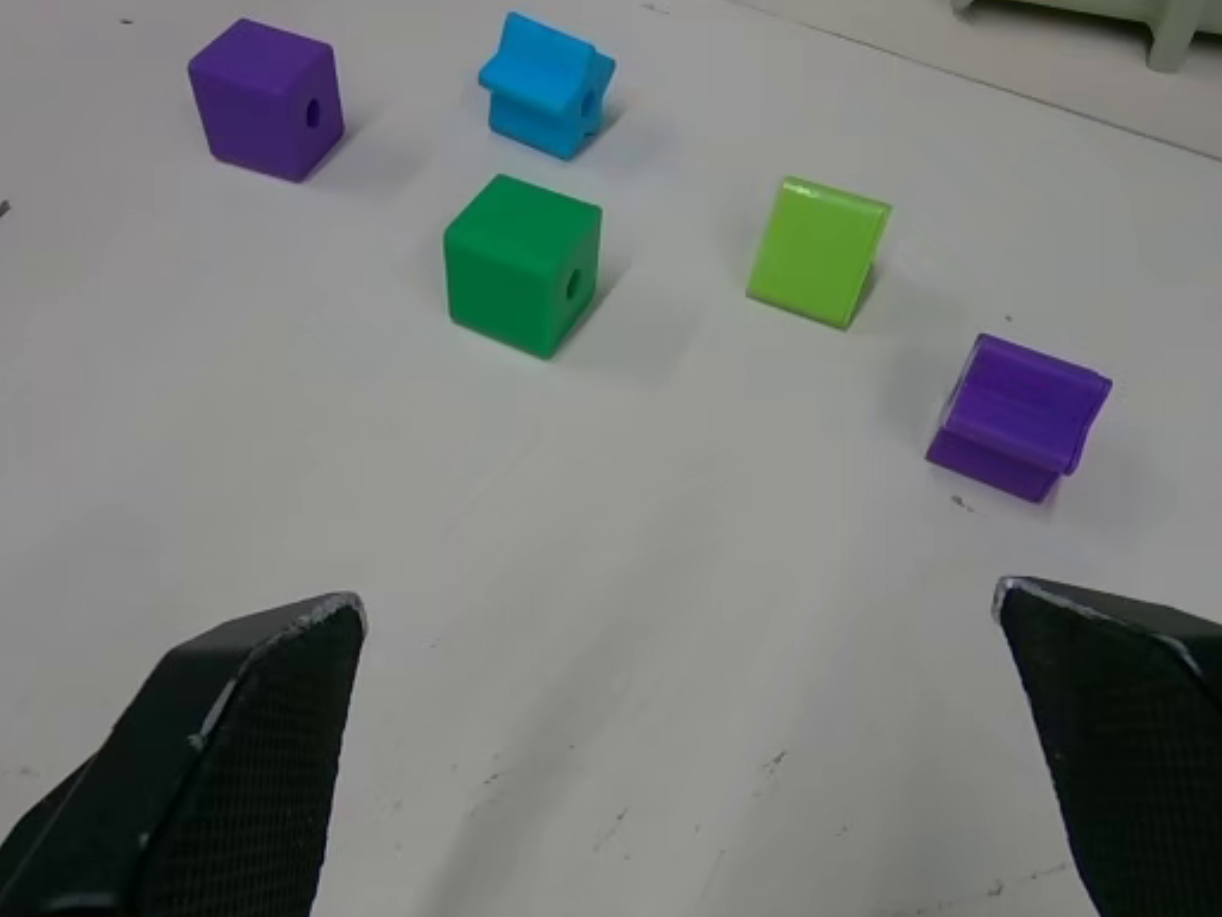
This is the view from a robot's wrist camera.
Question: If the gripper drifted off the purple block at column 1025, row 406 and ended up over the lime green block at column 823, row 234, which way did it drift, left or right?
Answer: left

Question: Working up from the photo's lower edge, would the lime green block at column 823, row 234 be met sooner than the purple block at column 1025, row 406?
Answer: no

